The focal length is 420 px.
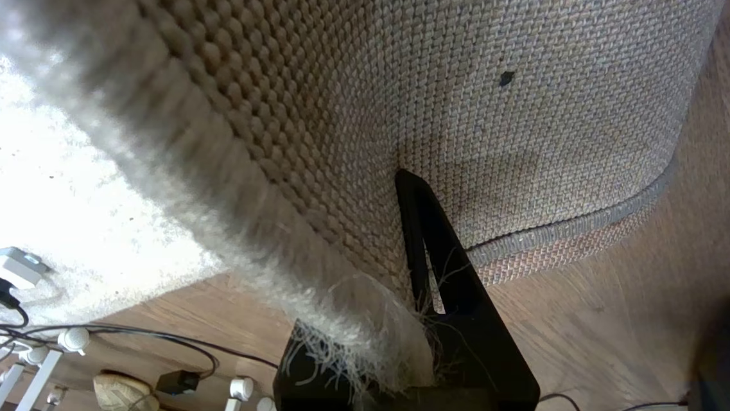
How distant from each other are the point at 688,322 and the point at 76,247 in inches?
29.32

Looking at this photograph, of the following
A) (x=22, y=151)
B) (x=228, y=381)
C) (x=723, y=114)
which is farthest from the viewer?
(x=228, y=381)

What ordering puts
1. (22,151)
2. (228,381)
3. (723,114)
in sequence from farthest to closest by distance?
1. (228,381)
2. (22,151)
3. (723,114)

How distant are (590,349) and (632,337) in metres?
0.060

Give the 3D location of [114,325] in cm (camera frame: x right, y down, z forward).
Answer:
(-43.4, 20.8, 70.1)

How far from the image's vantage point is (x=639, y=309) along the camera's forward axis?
1.649ft

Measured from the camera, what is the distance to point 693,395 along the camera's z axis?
621 mm

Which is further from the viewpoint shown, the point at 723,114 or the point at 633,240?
the point at 633,240

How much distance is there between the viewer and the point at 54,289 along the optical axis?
23.32 inches

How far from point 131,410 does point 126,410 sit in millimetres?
13

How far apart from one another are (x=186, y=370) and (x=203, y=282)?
1.446 feet

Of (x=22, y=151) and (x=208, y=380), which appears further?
(x=208, y=380)

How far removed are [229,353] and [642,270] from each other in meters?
0.647

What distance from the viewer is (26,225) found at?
46.3 centimetres

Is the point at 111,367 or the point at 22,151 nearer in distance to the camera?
the point at 22,151

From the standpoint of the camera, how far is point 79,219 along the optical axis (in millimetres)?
443

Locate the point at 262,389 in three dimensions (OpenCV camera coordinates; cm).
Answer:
(-22.8, 40.8, 91.4)

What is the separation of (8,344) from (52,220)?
553 millimetres

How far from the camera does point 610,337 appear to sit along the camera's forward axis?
562mm

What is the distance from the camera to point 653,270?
0.444 m

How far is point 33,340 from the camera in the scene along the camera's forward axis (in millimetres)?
781

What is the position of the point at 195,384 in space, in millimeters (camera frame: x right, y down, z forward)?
(-386, 409, 931)

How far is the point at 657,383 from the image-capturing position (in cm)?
64.3
